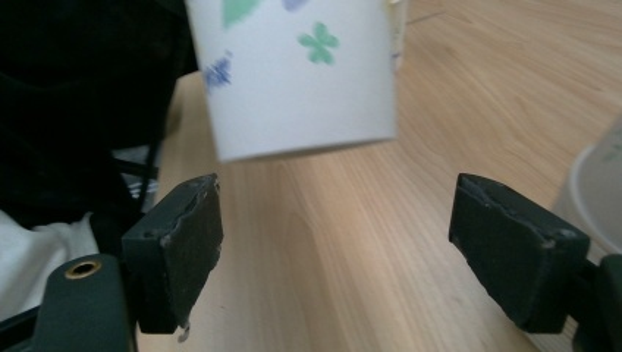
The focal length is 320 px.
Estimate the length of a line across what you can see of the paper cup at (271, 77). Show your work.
Actual size ~ 5.1 cm
Edge pixels: (204, 81), (392, 70)
Apparent size = sqrt((392 - 204)**2 + (81 - 70)**2) = 188 px
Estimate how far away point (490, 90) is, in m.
0.304
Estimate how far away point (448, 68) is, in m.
0.342
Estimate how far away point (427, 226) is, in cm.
22.3
